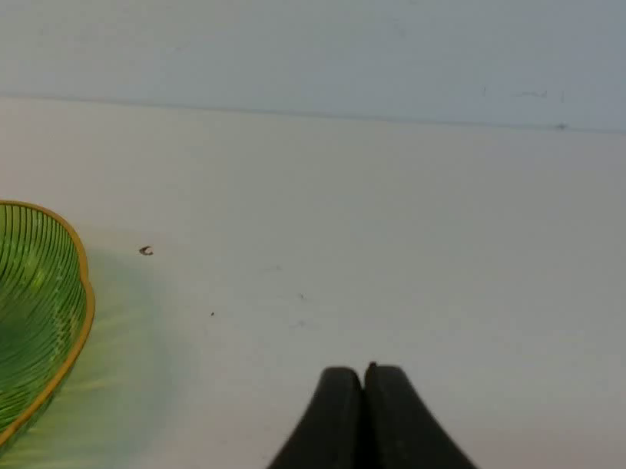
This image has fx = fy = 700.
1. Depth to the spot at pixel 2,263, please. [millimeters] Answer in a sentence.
Its depth is about 384 millimetres.
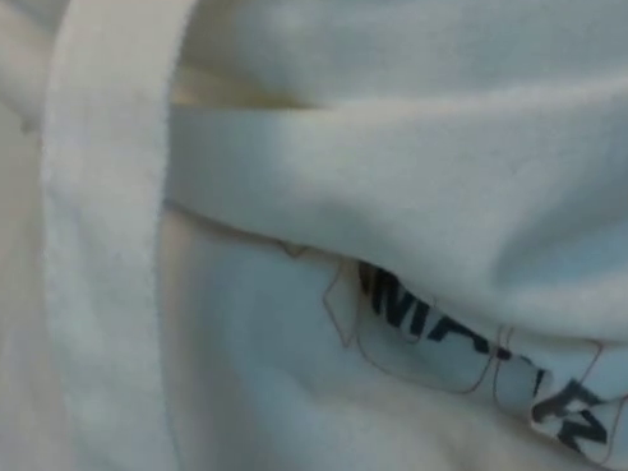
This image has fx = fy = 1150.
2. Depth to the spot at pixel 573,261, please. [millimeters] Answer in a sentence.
Its depth is about 184 millimetres.
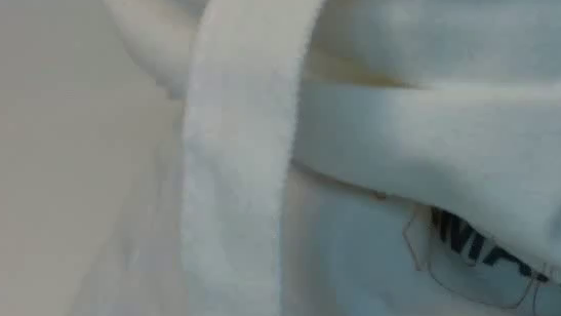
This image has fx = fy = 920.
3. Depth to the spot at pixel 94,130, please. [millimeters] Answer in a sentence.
Its depth is about 428 millimetres.
